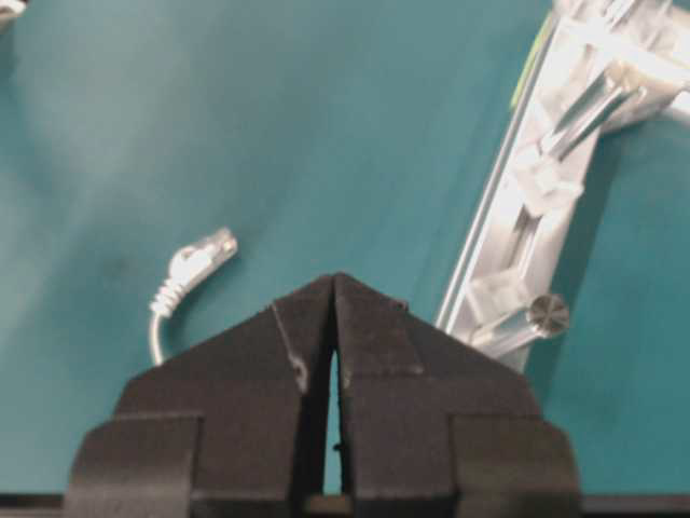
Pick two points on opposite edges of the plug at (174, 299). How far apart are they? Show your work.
Real size ≈ 4.9 cm
Endpoints: (148, 339), (221, 228)
Size in pixels = sqrt((221 - 148)^2 + (339 - 228)^2) = 133 px
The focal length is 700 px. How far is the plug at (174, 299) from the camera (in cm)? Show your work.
Depth = focal length * real size / size in pixels = 700 * 4.9 / 133 = 25.8 cm
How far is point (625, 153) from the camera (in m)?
0.303
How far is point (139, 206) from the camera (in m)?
0.271
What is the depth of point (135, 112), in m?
0.282
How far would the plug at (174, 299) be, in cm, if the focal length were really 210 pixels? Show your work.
Depth = focal length * real size / size in pixels = 210 * 4.9 / 133 = 7.7 cm
